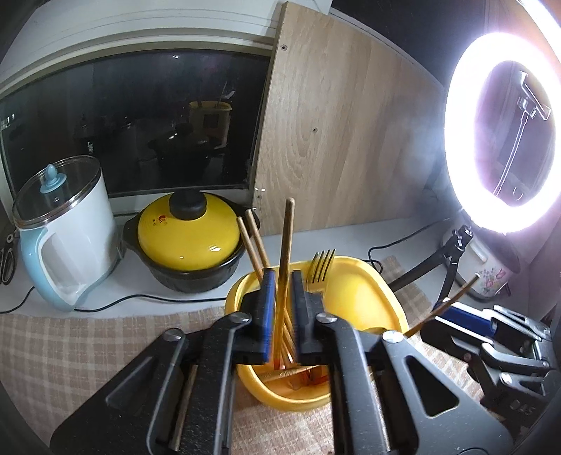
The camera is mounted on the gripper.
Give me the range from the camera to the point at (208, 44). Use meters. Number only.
0.235

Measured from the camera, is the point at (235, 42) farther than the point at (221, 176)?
no

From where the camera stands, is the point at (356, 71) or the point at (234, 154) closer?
point at (356, 71)

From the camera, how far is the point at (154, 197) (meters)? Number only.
0.395

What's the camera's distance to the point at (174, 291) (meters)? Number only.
0.274

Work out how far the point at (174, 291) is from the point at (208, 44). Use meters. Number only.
0.379

